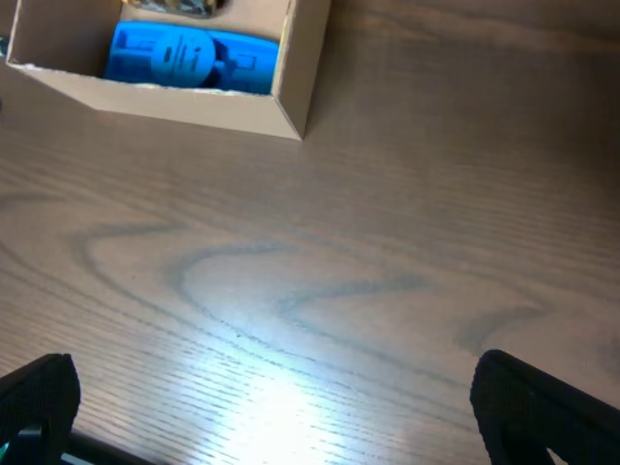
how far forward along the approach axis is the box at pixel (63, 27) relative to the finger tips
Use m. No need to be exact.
Around 0.28 meters forward.

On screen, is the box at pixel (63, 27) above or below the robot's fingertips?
The box at pixel (63, 27) appears above the robot's fingertips in the camera image.

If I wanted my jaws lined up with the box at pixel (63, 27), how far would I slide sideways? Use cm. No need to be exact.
Best guess: 16 centimeters left.

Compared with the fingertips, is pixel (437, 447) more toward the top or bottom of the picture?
Pixel (437, 447) is closer to the bottom edge than the fingertips.

